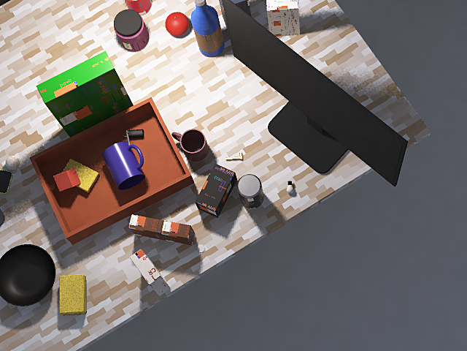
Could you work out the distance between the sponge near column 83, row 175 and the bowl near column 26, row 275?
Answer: 0.32 m
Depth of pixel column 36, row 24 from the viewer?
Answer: 2.92 m
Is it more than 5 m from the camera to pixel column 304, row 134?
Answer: Nope
